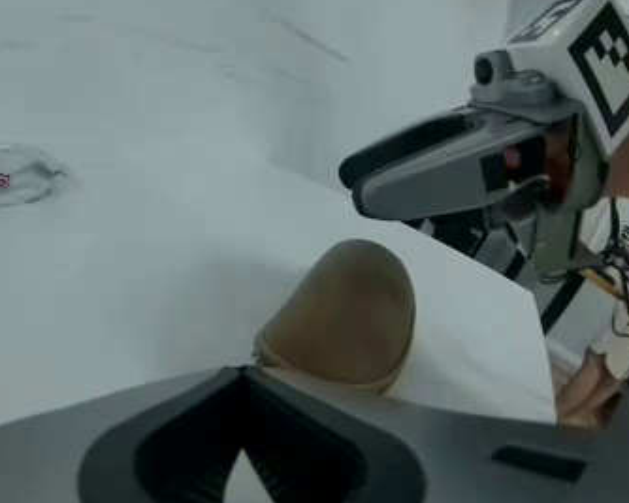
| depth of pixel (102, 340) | 0.120 meters |
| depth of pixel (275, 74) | 0.525 meters |
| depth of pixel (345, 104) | 0.767 meters |
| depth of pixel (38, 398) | 0.079 meters |
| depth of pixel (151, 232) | 0.226 meters |
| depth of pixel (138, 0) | 0.258 meters |
